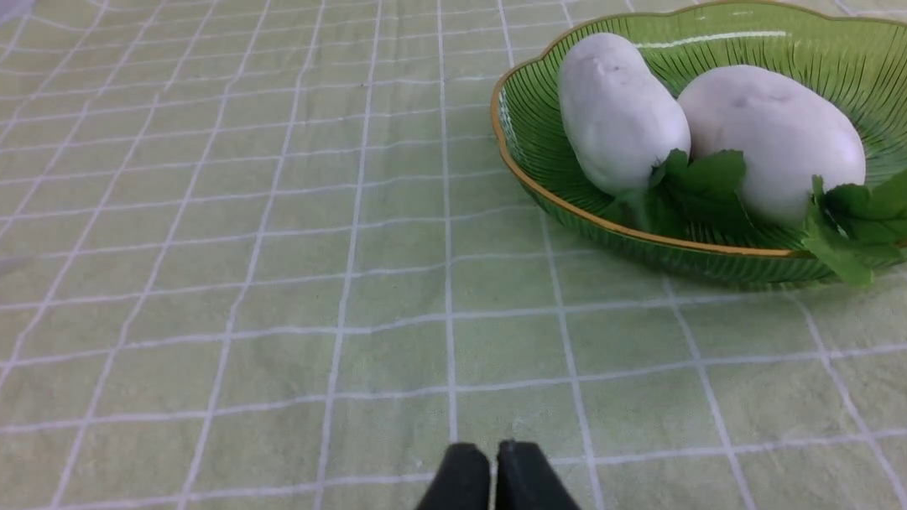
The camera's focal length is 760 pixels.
The real-world width of the radishes is close to 4.9 cm.
Measured in 3D, the distance from the radishes near (618, 108) to the green plate near (900, 76) is 17.3 cm.
Of the two, the cloth and the green plate, the farther is the green plate.
The photo places the radishes at a depth of 34.1 cm.
